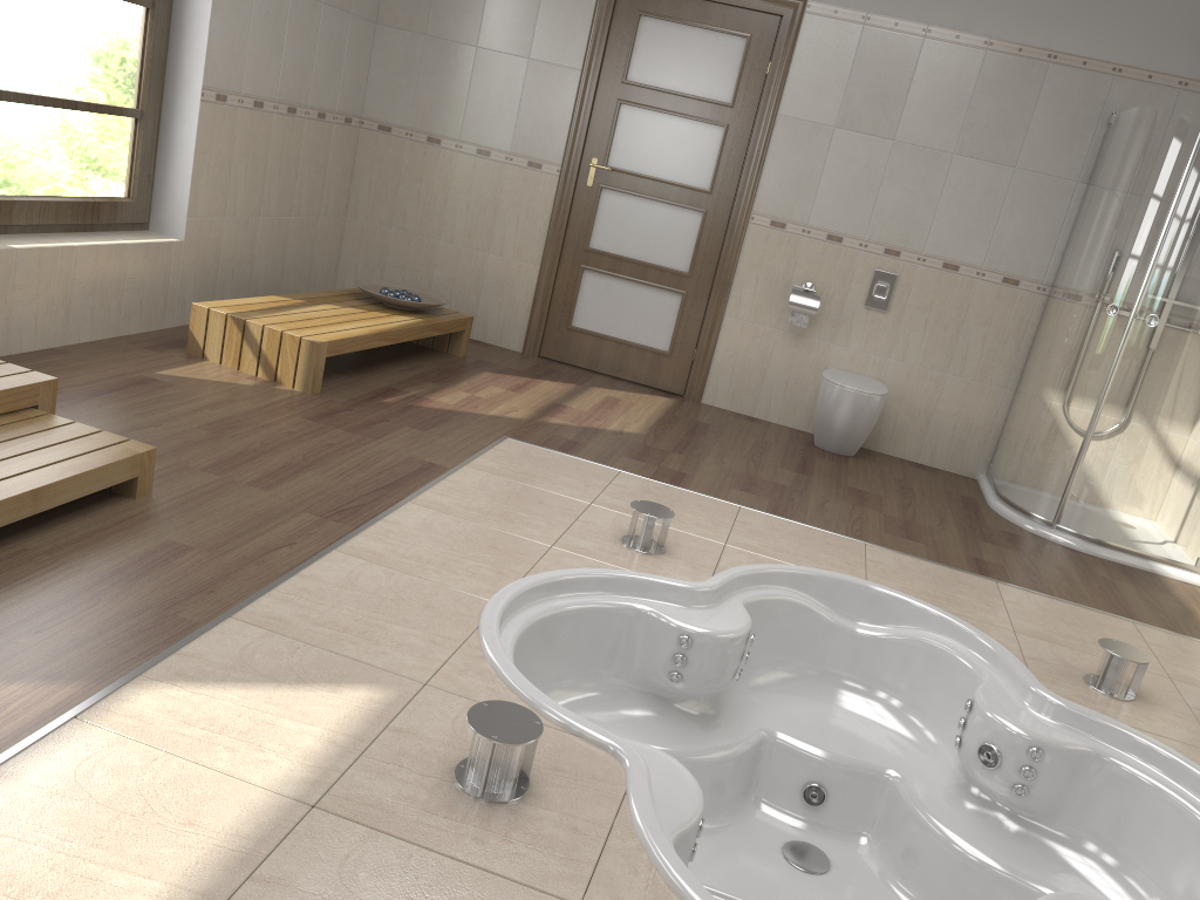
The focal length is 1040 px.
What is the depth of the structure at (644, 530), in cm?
343.1
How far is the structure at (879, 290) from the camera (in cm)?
543.5
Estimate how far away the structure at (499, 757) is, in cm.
201.1
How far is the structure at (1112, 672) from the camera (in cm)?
317.2
